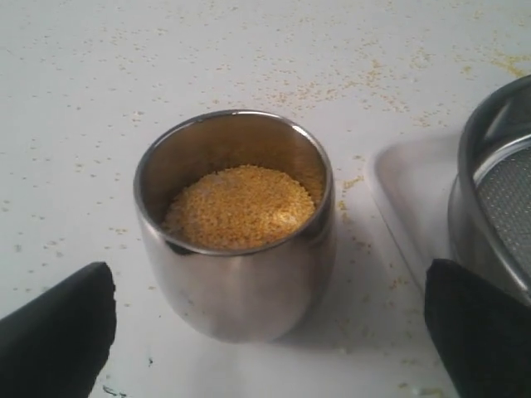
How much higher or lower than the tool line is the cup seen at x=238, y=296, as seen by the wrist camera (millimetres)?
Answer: 8 millimeters down
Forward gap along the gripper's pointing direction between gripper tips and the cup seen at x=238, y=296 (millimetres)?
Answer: 7 millimeters
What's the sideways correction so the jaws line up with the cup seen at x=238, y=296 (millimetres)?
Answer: 10 millimeters left
